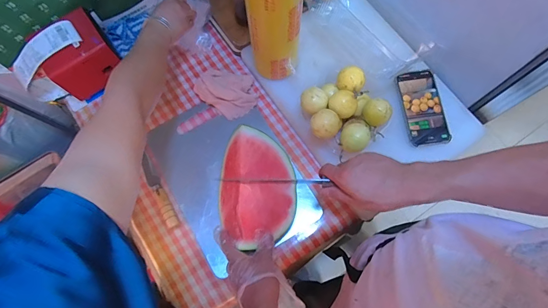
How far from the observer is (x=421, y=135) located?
0.620m

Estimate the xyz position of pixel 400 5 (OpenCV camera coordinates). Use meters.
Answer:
(0.261, -0.307, 0.661)

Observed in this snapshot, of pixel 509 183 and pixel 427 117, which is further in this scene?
pixel 427 117

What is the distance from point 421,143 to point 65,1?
2.454 feet

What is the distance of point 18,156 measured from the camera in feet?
2.511

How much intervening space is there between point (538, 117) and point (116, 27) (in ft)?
5.786

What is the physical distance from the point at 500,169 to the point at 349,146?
22.1 cm

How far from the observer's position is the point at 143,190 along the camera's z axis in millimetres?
645

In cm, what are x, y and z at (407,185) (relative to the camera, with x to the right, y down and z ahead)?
(17.4, 4.1, 41.9)

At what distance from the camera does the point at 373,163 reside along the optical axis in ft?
1.492

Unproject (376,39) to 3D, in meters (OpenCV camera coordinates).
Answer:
(0.222, -0.248, 0.699)

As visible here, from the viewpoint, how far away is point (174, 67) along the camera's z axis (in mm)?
726

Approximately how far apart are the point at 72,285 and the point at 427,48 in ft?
2.266

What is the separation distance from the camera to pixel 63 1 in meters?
0.628

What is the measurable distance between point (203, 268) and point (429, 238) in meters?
0.404

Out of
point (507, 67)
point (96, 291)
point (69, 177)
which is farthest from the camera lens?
point (507, 67)

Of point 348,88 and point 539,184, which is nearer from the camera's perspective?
point 539,184

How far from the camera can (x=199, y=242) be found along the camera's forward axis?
610 mm

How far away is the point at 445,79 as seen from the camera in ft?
2.132

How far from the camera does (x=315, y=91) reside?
0.572 meters

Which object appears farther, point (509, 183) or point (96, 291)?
point (509, 183)

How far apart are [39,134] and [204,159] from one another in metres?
0.552

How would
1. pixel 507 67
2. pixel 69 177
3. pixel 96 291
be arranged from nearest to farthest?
1. pixel 96 291
2. pixel 69 177
3. pixel 507 67
